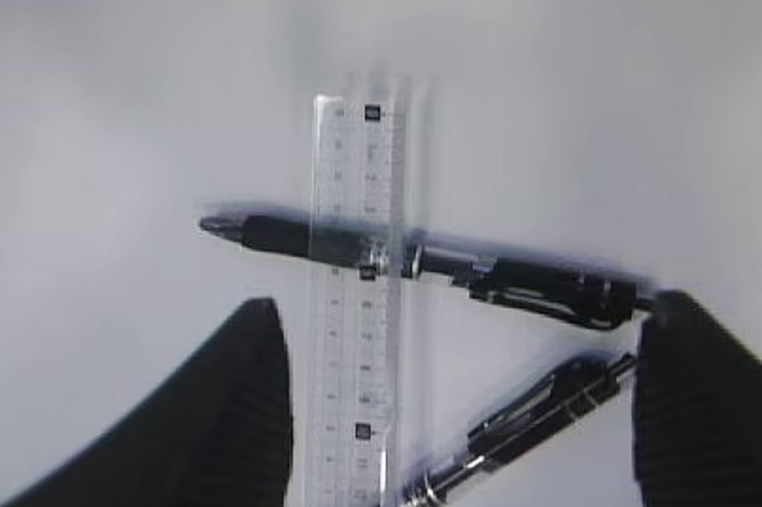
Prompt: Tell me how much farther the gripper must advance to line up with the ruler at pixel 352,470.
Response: Approximately 13.1 cm.

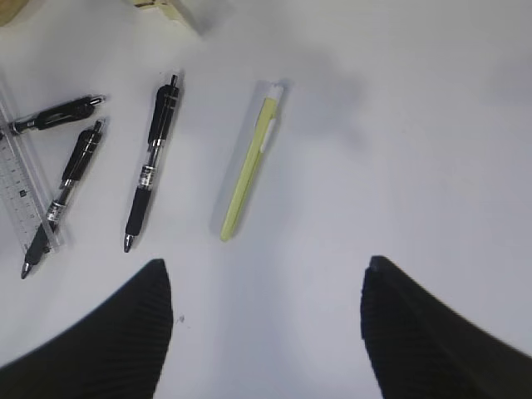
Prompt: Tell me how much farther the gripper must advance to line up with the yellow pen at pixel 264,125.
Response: Approximately 20.0 cm.

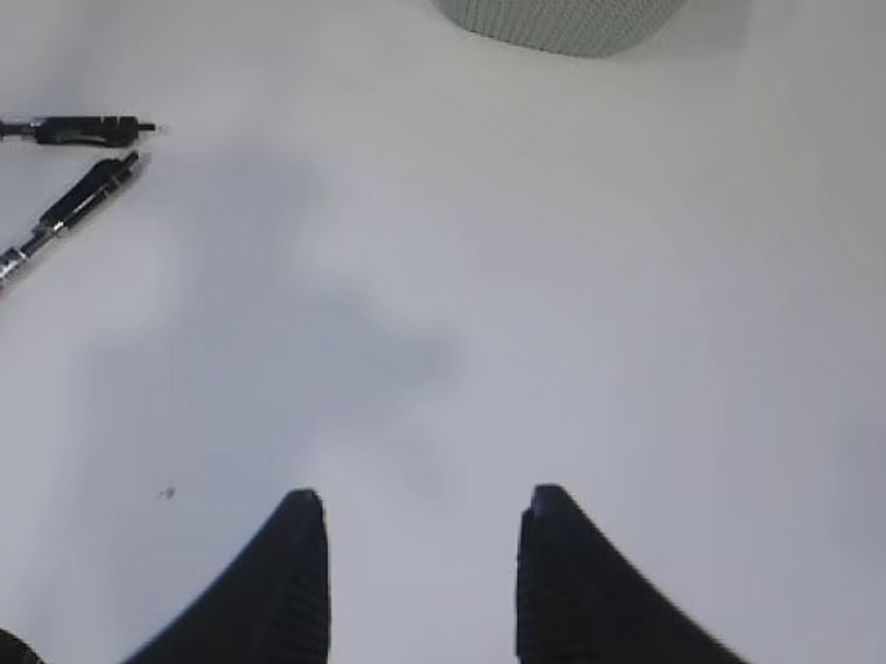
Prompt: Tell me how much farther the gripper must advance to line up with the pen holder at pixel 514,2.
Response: Approximately 36.0 cm.

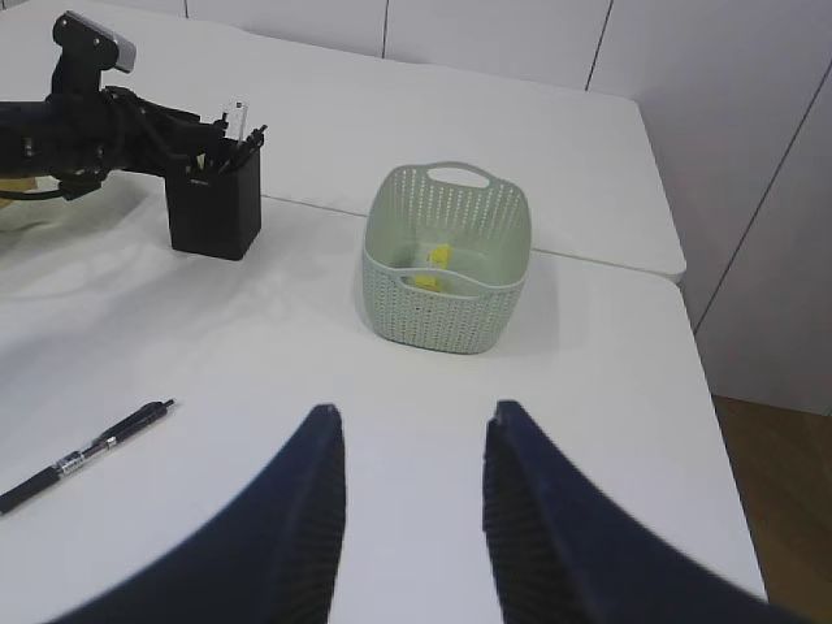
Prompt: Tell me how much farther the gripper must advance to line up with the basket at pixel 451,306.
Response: Approximately 39.4 cm.

